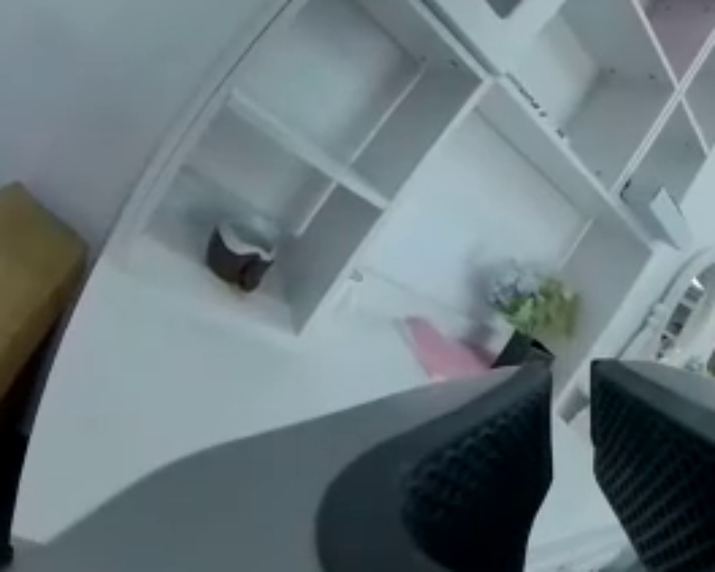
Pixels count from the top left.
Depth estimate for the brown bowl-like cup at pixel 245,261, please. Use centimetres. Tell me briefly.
Around 67.6 cm.
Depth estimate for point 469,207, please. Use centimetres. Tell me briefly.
Around 94.3 cm.
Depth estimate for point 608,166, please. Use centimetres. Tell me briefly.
Around 74.9 cm.
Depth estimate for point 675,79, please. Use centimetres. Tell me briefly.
Around 63.1 cm.
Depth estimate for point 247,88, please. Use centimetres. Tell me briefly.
Around 70.0 cm.
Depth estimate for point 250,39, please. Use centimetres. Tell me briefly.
Around 46.5 cm.
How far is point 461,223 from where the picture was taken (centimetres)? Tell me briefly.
About 95.9 cm.
